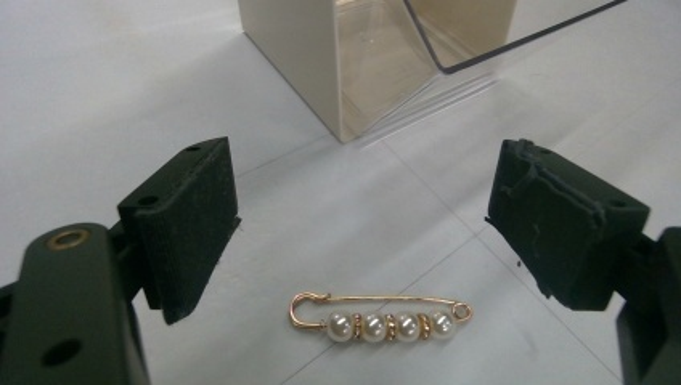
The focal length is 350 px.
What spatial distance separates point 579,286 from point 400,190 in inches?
4.56

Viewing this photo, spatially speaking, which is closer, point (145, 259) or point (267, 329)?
point (145, 259)

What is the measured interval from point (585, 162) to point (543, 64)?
0.307 ft

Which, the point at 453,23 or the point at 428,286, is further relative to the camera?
the point at 453,23

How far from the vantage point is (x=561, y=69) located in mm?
259

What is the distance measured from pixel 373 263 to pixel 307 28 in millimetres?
119

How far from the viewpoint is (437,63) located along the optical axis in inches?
4.51

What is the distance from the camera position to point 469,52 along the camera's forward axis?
254 mm

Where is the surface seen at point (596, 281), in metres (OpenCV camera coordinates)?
(0.053, 0.018, 0.072)

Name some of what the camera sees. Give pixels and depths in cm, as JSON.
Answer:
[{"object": "gold safety-pin brooch", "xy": [381, 318], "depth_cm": 14.0}]

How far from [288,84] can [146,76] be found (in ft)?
0.289

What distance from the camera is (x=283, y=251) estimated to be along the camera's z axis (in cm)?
15.9

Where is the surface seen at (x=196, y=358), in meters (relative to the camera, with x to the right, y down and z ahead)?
(-0.054, 0.063, 0.131)

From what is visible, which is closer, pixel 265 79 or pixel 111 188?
pixel 111 188

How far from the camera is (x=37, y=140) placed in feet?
0.595

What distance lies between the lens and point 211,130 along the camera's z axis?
0.645 ft

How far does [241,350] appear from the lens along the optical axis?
134mm

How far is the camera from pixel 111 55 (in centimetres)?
22.5
